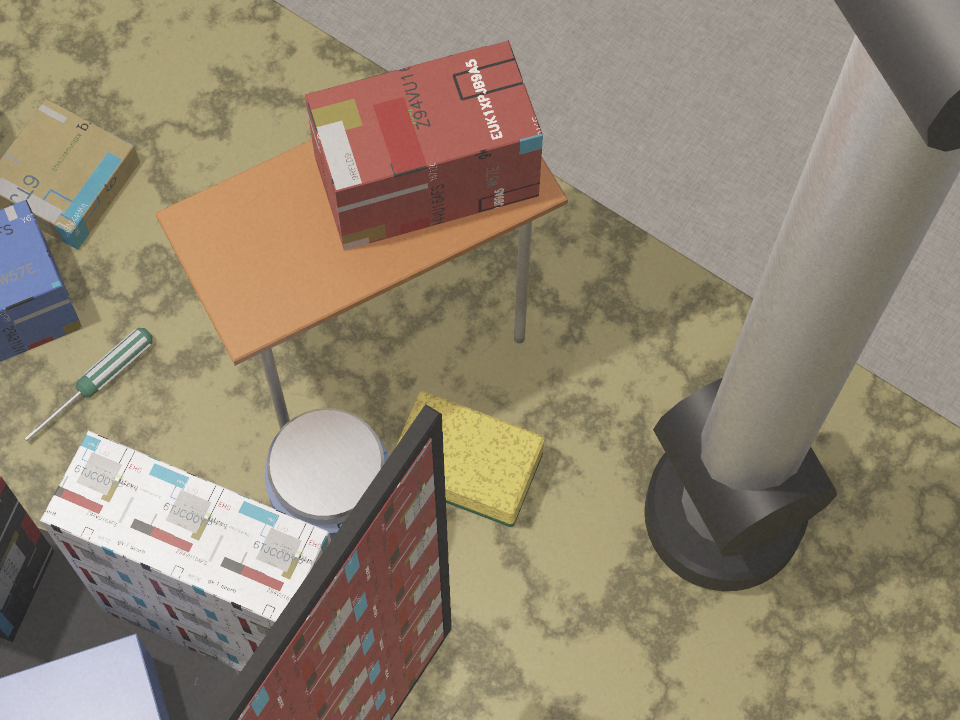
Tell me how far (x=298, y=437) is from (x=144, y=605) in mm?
139

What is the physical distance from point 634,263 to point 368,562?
602 millimetres

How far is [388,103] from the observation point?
1114 millimetres

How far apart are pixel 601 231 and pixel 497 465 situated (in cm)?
20.2

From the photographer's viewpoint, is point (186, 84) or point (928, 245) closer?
point (186, 84)

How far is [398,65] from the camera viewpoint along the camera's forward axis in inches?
98.54

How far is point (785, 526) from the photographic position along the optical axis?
123.3 centimetres

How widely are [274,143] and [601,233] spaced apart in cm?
24.4

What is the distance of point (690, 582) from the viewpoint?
1.314m

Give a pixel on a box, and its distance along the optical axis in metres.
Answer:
(178, 550), 1.111 metres

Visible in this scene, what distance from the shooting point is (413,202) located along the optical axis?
1.135m

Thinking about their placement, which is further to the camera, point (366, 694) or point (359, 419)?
point (359, 419)

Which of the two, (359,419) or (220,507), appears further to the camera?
(359,419)

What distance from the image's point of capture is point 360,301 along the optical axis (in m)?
1.158

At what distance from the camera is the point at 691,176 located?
8.030 ft

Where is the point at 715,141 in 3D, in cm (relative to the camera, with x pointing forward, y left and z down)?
(246.5, -29.0, -26.9)

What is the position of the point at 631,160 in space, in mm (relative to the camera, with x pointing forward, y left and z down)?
(2455, -186, -245)

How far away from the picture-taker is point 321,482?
47.72 inches
